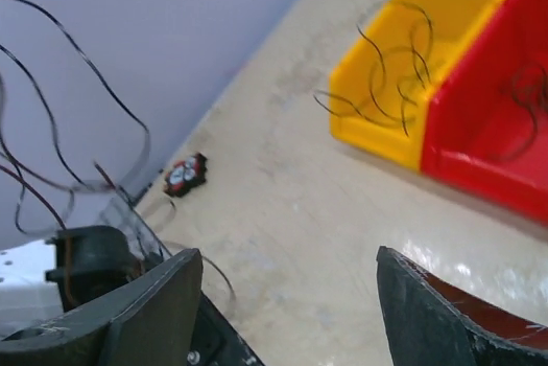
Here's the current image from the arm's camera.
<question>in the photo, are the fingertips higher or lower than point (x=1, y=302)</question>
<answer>The fingertips are higher in the photo.</answer>
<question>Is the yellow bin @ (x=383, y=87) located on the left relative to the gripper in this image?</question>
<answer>no</answer>
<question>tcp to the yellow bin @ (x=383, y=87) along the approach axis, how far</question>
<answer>Looking down the gripper's axis, the fingertips are behind the yellow bin @ (x=383, y=87) by 302 millimeters.</answer>
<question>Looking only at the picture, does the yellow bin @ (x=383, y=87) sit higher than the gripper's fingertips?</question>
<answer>Yes.</answer>
